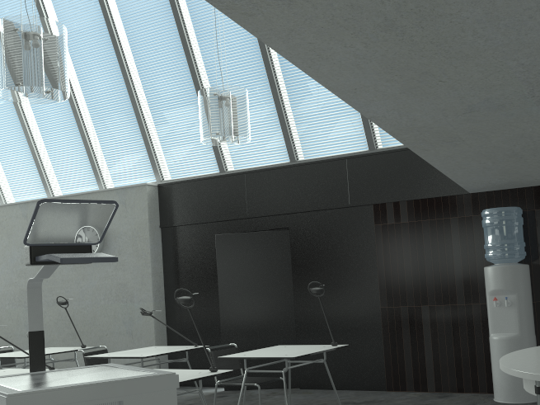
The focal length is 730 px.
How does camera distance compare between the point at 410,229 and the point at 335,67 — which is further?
the point at 410,229

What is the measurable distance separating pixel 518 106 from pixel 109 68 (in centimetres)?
579

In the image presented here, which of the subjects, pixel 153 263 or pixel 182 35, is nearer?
pixel 182 35

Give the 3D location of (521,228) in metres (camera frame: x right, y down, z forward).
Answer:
(2.31, 0.23, 6.57)

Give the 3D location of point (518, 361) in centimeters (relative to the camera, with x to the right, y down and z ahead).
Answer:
(122, 78, 348)

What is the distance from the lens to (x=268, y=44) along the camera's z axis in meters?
4.24

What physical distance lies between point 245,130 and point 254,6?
60.3 inches

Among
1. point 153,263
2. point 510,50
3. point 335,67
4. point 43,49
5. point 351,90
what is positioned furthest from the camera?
point 153,263

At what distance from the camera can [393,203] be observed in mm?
7609

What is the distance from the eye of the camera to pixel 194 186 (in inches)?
357

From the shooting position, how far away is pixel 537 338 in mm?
6705

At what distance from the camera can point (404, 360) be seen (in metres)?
7.43

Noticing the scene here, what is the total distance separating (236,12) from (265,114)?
4.44 meters

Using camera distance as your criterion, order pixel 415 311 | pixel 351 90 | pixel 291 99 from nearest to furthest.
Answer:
pixel 351 90 < pixel 415 311 < pixel 291 99

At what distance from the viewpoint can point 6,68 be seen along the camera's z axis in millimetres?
3845

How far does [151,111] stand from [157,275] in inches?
79.3

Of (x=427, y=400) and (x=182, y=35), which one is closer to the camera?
(x=427, y=400)

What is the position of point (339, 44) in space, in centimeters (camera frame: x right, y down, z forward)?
(40, -89, 420)

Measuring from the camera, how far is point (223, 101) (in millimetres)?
5239

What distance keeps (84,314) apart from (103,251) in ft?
2.91

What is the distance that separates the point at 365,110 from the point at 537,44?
1390 millimetres

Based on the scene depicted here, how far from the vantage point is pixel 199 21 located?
8.44 metres

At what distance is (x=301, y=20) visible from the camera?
3950mm
